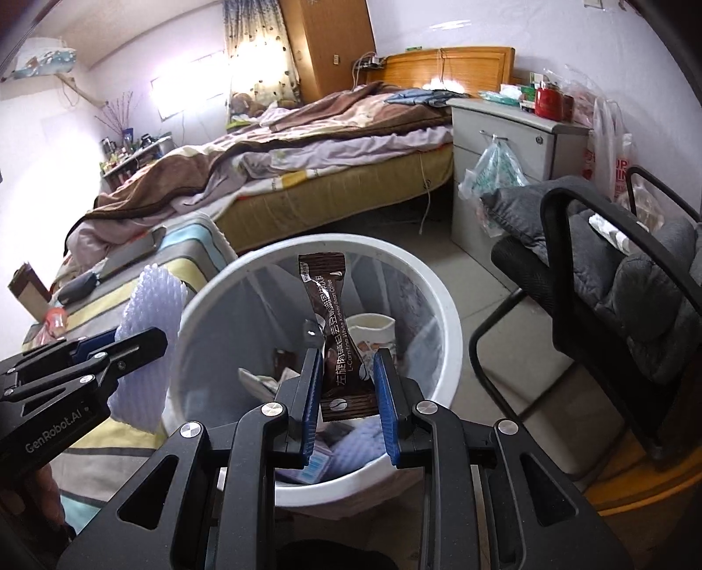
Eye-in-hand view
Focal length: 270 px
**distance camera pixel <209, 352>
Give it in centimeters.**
around 22.8 centimeters

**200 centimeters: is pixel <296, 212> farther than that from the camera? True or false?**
false

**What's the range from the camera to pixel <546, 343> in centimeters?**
around 63.1 centimeters

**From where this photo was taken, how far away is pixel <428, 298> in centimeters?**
around 20.0 centimeters

